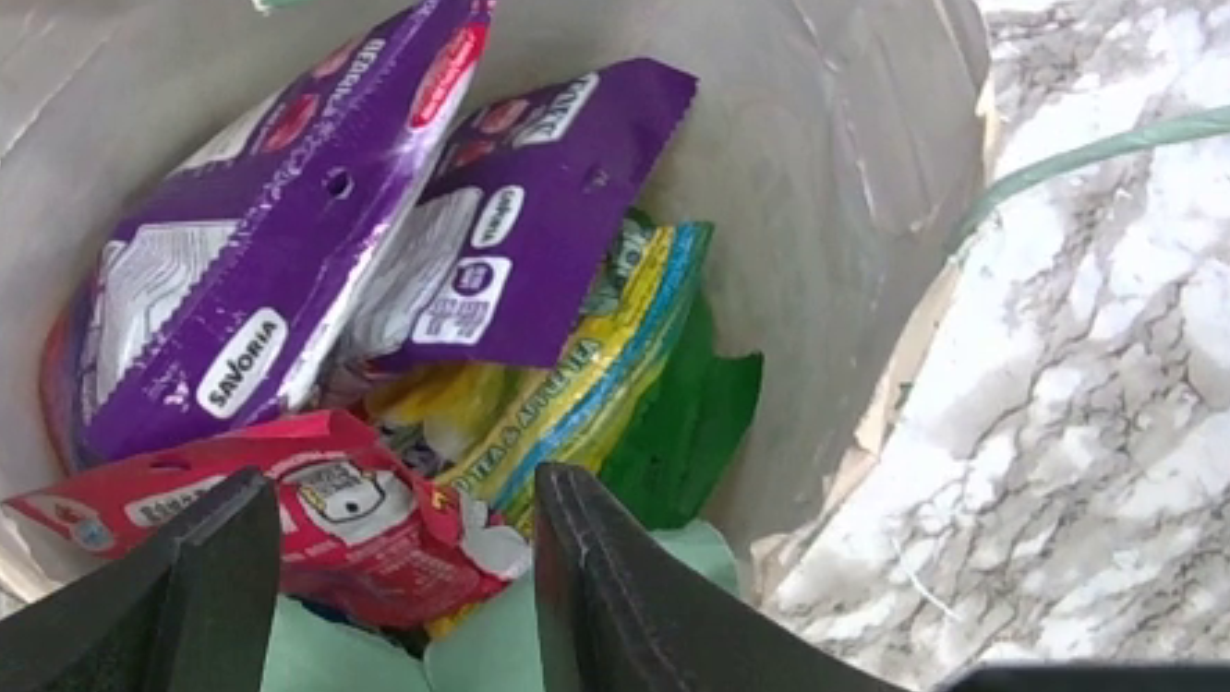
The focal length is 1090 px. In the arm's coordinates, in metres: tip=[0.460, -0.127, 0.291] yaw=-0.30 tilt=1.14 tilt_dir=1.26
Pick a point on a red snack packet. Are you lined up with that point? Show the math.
Red snack packet: pixel (386, 546)
Where the gripper would land if lowered straight down: (406, 535)
Offset right in the picture ≈ -0.005 m
Offset up in the picture ≈ -0.001 m
Picture right, in the arm's axes = (cos(yaw), sin(yaw)) = (cos(-0.30), sin(-0.30)) = (0.955, -0.296)
Picture up, in the arm's axes = (-sin(yaw), cos(yaw)) = (0.296, 0.955)
Move = offset right · picture right + offset up · picture up = -0.005 · (0.955, -0.296) + (-0.001) · (0.296, 0.955) = (-0.005, 0.001) m
Goal = tip + move = (0.460, -0.127) + (-0.005, 0.001) = (0.455, -0.126) m
Distance to move = √((-0.005)² + 0.001²) = 0.005 m
Lined up (within 0.02 m)? 0.005 < 0.02, so yes
